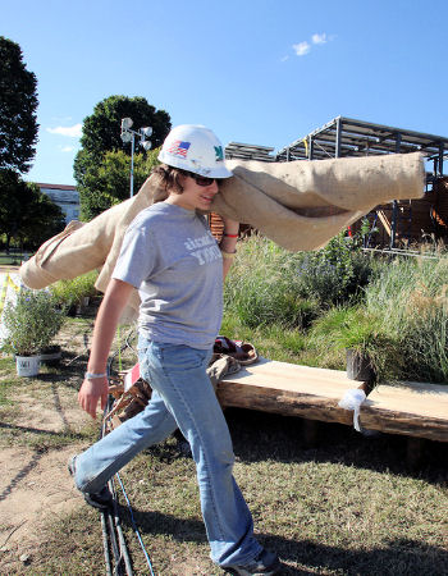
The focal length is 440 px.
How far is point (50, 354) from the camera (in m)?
5.250
